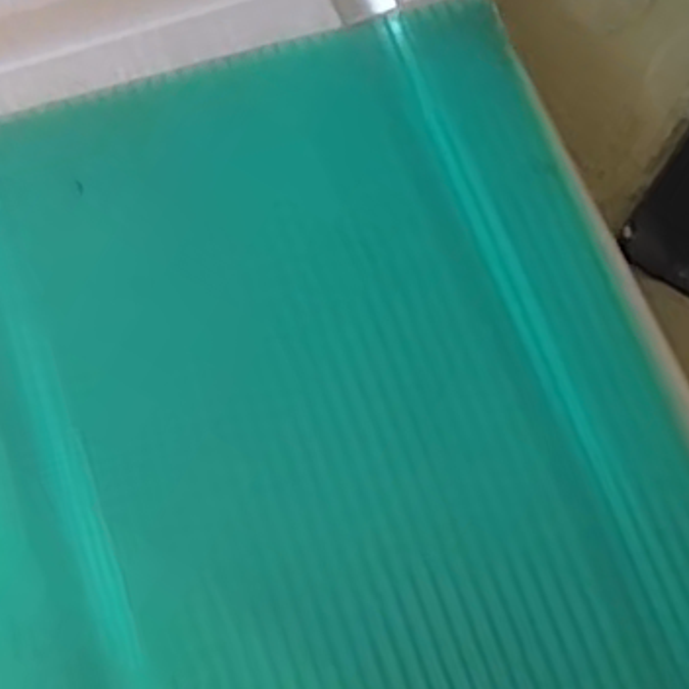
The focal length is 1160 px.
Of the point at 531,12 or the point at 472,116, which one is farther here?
the point at 531,12

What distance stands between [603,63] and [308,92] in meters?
0.21

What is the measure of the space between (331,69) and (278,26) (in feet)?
0.17

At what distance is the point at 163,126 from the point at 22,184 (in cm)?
8.9

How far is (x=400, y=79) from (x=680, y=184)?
20.0 centimetres

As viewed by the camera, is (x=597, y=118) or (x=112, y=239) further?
(x=597, y=118)

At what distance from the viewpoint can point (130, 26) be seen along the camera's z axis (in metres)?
0.71

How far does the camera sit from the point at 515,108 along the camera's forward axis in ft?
2.26

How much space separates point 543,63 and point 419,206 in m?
0.17

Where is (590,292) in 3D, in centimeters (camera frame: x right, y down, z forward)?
(13.8, -2.9, 65.8)

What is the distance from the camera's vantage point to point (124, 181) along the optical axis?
0.67 meters

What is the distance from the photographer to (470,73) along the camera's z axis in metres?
0.70

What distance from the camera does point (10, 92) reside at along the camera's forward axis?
0.69 m

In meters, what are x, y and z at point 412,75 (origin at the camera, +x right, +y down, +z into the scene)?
(0.041, -0.162, 0.697)

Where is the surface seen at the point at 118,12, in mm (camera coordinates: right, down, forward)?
(-141, -207, 714)

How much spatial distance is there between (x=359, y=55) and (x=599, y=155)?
17.3cm

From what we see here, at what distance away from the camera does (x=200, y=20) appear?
2.359ft

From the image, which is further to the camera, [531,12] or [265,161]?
[531,12]

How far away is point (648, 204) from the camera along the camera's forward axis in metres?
0.75

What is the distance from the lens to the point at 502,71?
696 millimetres

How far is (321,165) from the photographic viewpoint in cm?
68.3
